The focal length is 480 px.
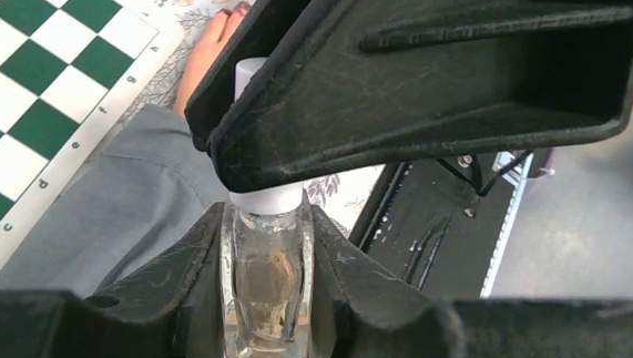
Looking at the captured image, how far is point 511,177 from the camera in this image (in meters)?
0.535

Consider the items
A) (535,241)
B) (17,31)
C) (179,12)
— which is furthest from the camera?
(535,241)

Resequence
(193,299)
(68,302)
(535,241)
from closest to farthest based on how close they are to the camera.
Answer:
(68,302) → (193,299) → (535,241)

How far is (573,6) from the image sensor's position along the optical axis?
0.093 metres

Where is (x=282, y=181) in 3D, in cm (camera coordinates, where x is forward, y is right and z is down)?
(9.2, -0.7, 0.0)

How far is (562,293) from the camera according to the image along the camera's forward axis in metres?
0.520

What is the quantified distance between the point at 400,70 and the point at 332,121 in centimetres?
1.6

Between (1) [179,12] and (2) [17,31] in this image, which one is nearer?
(2) [17,31]

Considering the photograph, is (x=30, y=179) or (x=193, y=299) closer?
(x=193, y=299)

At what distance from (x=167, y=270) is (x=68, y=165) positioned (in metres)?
0.301

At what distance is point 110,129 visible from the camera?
360 mm

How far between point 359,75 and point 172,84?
13.30 inches

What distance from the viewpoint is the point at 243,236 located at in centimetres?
10.8

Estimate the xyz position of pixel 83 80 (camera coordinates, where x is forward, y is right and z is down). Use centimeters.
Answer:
(36.0, -18.6, -7.8)

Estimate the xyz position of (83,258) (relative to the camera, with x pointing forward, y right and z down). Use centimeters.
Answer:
(27.8, -14.1, 4.8)

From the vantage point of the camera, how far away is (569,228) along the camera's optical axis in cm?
55.4

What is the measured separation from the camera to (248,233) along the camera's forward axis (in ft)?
0.356

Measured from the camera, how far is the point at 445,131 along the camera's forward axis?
0.326ft

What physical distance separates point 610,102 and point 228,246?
0.274ft

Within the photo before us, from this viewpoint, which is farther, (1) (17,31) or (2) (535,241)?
(2) (535,241)

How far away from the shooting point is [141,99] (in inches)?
14.88

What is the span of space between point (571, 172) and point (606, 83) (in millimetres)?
545

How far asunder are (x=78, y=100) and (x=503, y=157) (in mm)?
433
